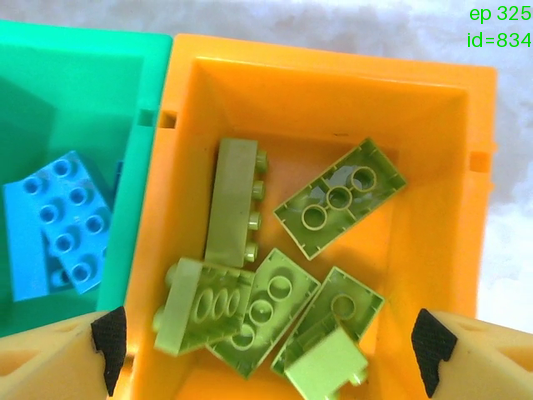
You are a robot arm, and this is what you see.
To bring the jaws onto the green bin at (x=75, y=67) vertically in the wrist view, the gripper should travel 2.5 inches up.
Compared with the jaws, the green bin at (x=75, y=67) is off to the left.
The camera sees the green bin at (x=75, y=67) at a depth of 6.0 inches.
